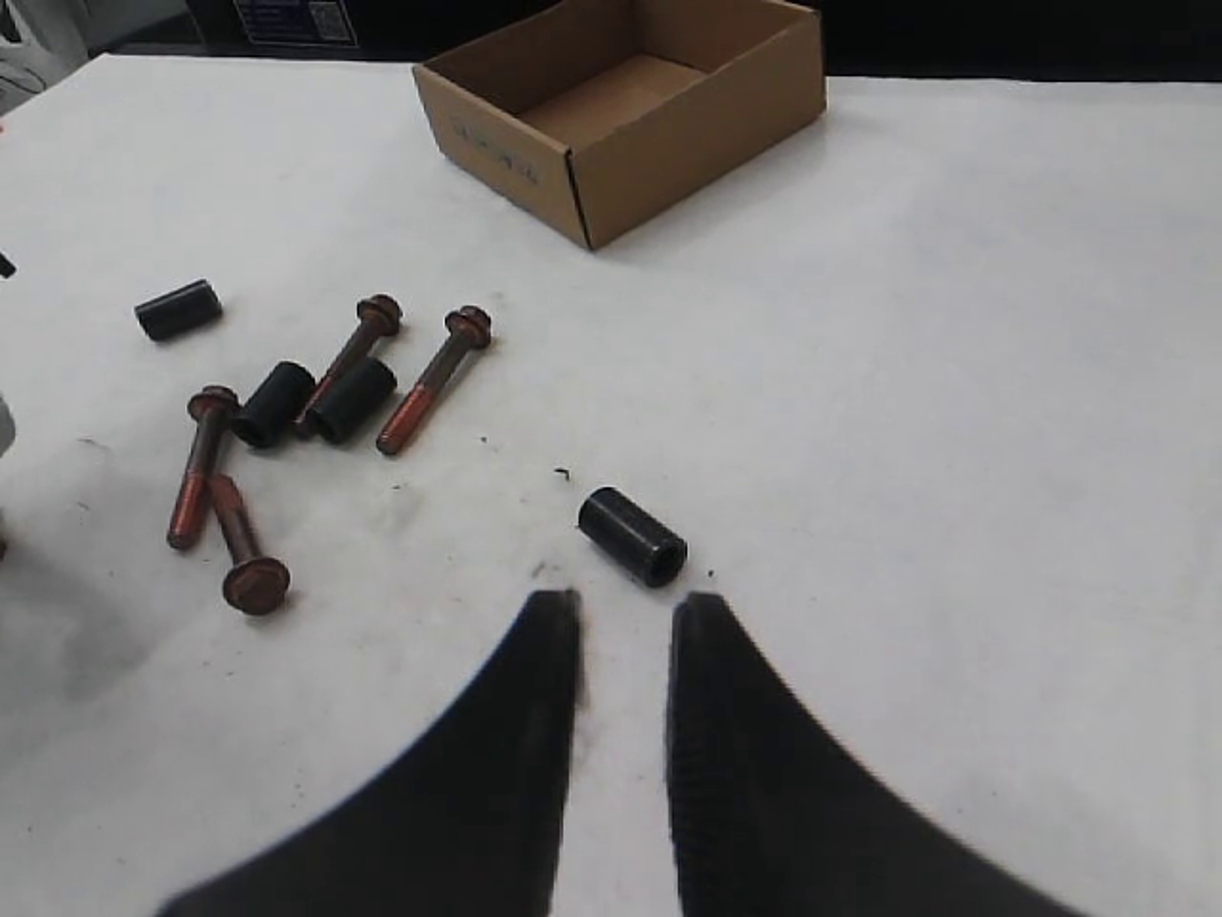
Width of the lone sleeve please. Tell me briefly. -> It's about 1.8 centimeters across.
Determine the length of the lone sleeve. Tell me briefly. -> My estimate is 3.8 centimeters.
